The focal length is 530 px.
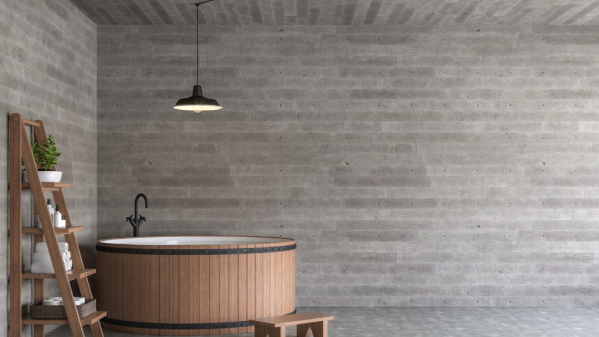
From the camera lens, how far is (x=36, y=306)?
416 centimetres

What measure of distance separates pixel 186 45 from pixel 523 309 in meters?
4.88

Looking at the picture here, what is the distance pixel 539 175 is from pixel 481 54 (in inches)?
61.2

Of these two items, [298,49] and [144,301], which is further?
[298,49]

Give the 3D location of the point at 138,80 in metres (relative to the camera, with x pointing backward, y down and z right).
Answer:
(-6.18, -1.02, -1.88)

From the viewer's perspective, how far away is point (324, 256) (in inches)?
240

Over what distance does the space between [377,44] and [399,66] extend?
0.37m

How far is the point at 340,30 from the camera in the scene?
6199mm

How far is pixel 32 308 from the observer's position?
4180mm

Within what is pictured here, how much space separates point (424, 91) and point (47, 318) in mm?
4512

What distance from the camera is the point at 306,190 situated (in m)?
6.14

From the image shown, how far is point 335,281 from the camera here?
6090mm

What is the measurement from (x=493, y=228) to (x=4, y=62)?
5.19 metres

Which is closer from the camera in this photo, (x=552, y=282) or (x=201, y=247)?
(x=201, y=247)

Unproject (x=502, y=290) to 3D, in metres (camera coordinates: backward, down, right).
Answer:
(-6.08, 1.41, 2.33)

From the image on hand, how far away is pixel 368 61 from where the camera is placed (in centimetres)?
620

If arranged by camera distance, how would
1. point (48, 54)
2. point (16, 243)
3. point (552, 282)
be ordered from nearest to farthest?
point (16, 243)
point (48, 54)
point (552, 282)

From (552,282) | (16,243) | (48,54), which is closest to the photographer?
(16,243)

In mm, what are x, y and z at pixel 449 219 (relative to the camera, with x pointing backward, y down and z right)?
(-6125, 590, 1738)

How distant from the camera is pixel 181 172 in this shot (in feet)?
20.2

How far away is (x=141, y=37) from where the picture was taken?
6180mm

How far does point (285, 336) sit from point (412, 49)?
12.1 ft

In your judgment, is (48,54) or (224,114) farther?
(224,114)
